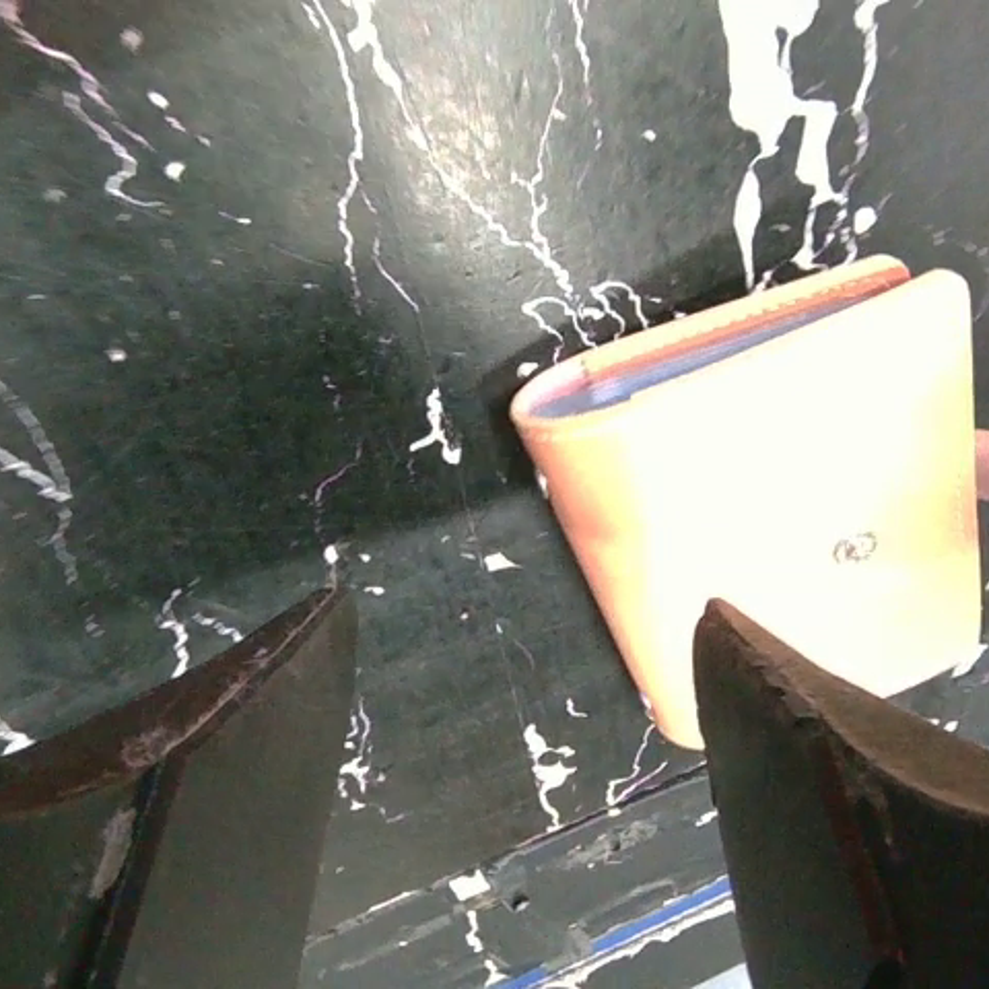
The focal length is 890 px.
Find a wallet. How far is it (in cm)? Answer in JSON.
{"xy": [751, 437], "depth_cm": 15.2}
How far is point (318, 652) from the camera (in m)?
0.127
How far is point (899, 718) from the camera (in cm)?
9.2
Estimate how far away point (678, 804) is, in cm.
25.9
